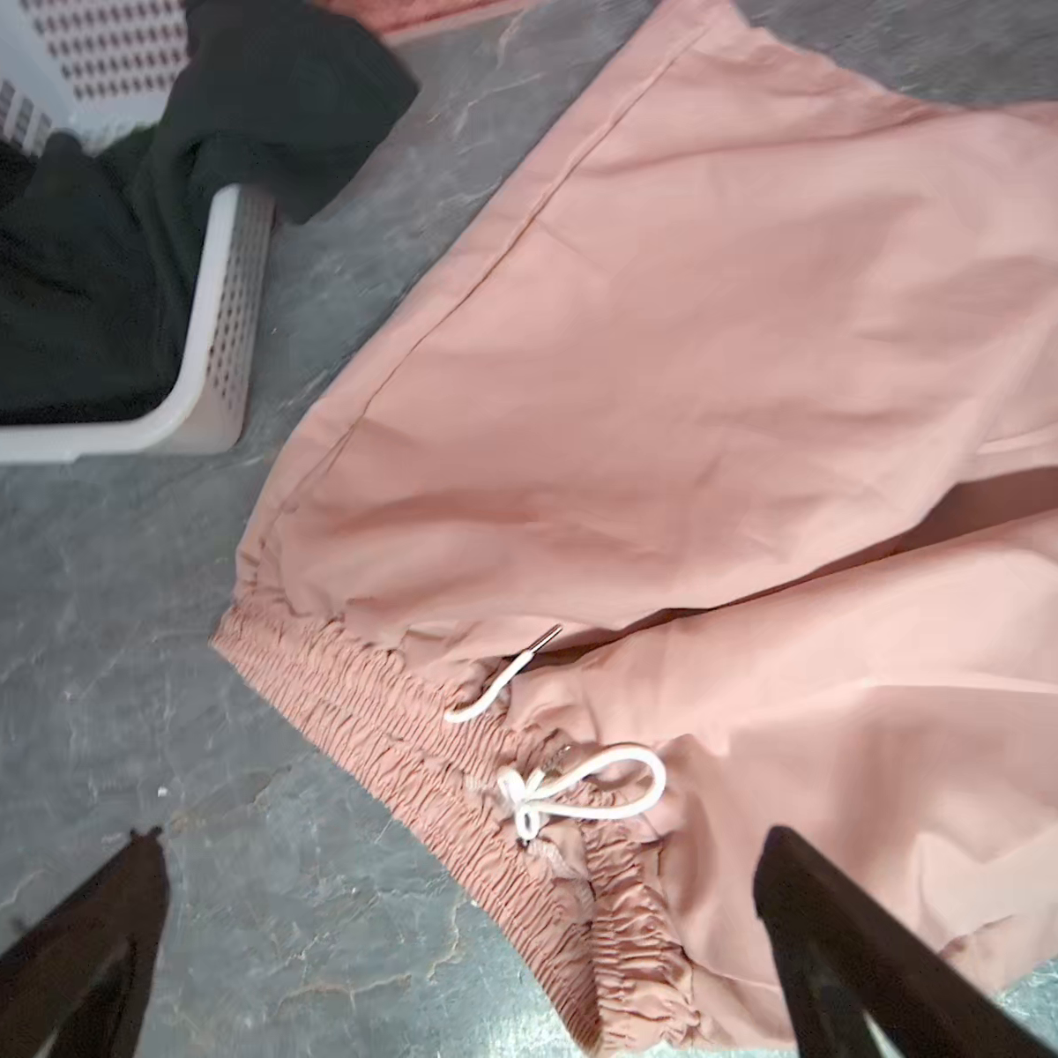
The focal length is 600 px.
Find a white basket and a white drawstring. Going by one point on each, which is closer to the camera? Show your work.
White basket: at (53, 63), depth ≈ 45.5 cm
White drawstring: at (530, 791), depth ≈ 28.7 cm
Compare the depths: 28.7 < 45.5
Closer to the camera: white drawstring
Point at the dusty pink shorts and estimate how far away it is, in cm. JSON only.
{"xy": [788, 409], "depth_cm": 30.4}
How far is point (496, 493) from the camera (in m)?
0.342
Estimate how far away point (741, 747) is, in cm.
27.5
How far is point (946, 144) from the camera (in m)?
0.340
